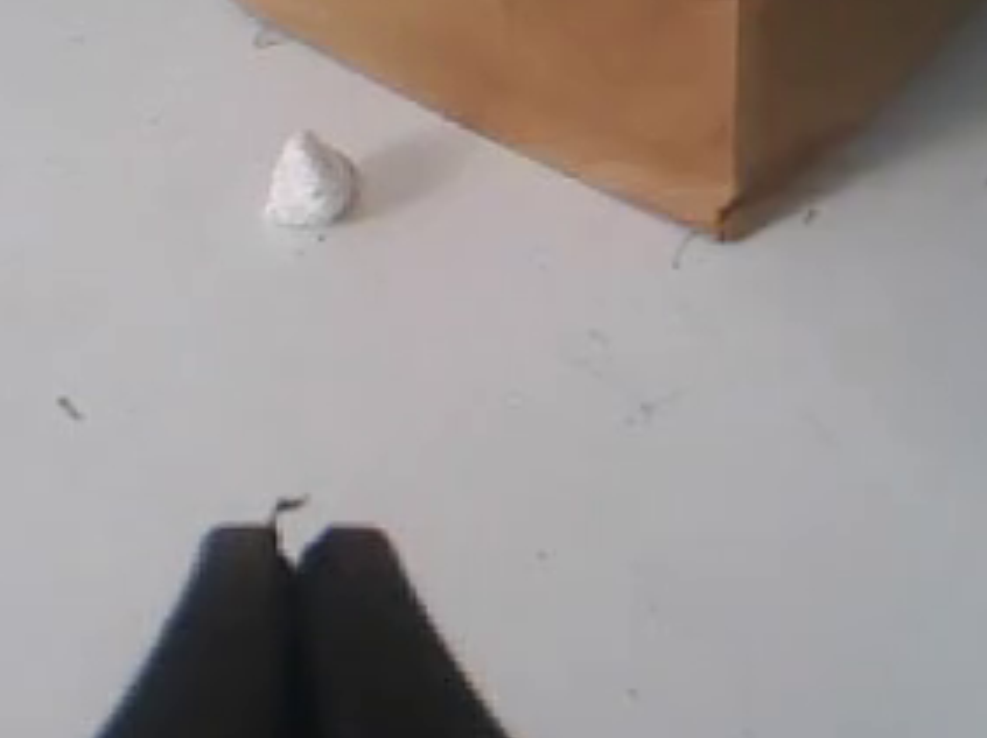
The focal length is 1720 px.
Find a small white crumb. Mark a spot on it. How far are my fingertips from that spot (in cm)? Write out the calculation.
Where the fingertips would meet: pixel (292, 651), depth ≈ 12.0 cm
Small white crumb: pixel (313, 190), depth ≈ 35.0 cm
Ahead = object depth - fingertip depth = 35.0 - 12.0 = 23.0 cm
Right of the fingertips ≈ 0.7 cm
Down from the fingertips ≈ -3.2 cm
Straight-line distance = √(ahead² + right² + down²) = √(23.0² + 0.7² + (-3.2)²) = 23.2 cm
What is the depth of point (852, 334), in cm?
31.3
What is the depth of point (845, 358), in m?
0.309
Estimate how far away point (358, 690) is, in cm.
9.2
